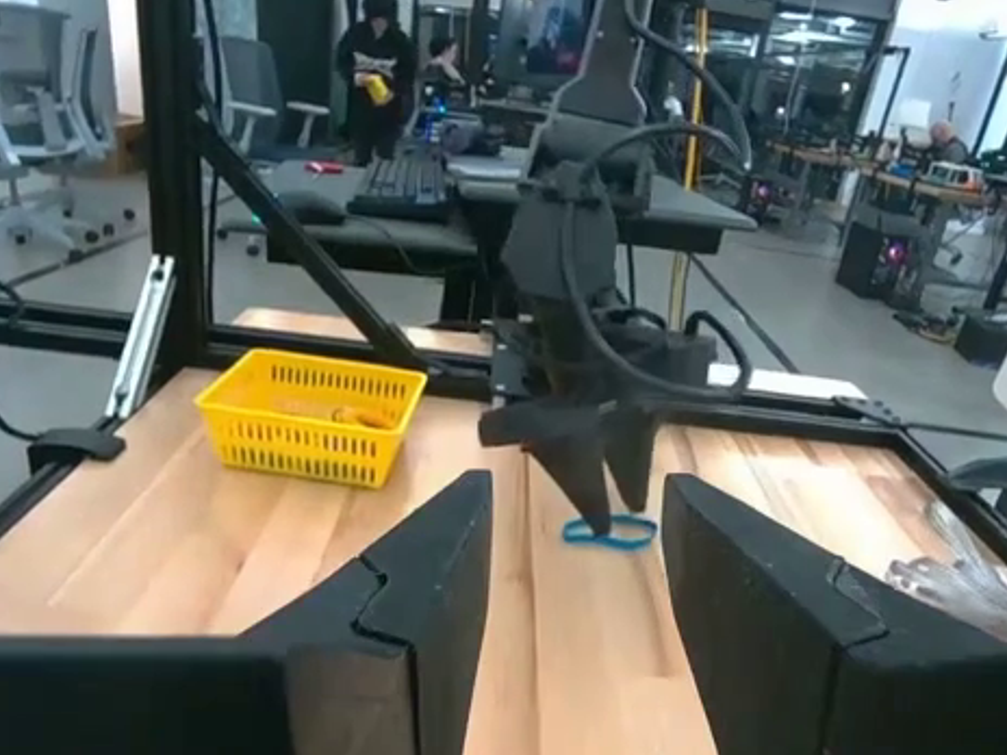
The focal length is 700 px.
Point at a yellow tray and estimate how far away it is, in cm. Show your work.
Pixel: (304, 430)
Edges: (198, 399), (404, 431)
Size in pixels = sqrt((404 - 198)^2 + (431 - 399)^2) = 208 px
Actual size: about 15.4 cm
Depth = focal length * actual size / size in pixels = 700 * 15.4 / 208 = 51.8 cm
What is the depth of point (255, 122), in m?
3.498
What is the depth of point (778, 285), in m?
4.838
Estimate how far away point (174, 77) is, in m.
0.576
